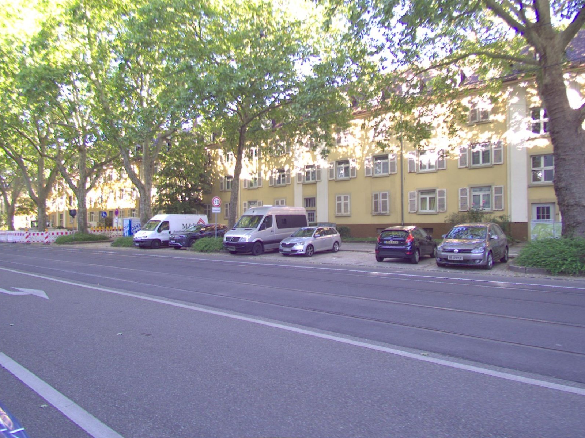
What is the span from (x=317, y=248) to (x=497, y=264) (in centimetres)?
780

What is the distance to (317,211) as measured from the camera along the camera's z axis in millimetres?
32179

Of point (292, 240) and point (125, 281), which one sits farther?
point (292, 240)

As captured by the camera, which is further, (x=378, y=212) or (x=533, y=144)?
(x=378, y=212)

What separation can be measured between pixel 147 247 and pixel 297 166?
15.3 m

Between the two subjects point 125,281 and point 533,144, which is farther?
point 533,144

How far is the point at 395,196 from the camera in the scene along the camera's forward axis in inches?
1111

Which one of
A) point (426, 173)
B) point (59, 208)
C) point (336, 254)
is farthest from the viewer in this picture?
point (59, 208)

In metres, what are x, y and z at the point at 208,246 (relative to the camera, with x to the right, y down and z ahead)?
(-4.87, 1.56, 20.94)

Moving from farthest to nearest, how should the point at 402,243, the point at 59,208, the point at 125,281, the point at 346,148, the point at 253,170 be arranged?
the point at 59,208 → the point at 253,170 → the point at 346,148 → the point at 402,243 → the point at 125,281

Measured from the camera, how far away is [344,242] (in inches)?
1038

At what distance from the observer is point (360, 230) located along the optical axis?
29.9 metres

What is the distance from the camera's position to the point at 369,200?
2943 cm

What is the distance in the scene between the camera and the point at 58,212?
6357 cm

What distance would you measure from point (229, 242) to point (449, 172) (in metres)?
16.5

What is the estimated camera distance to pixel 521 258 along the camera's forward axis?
569 inches

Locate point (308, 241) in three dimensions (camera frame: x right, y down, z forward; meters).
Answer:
(0.76, 1.09, 18.01)

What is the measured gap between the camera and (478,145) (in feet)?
83.2

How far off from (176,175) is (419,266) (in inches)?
1146

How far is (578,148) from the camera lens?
1247 centimetres

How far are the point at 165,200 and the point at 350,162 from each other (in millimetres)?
19735

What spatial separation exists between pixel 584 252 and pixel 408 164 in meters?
16.9

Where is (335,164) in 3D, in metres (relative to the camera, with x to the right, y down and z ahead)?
(3.63, -4.53, 31.35)
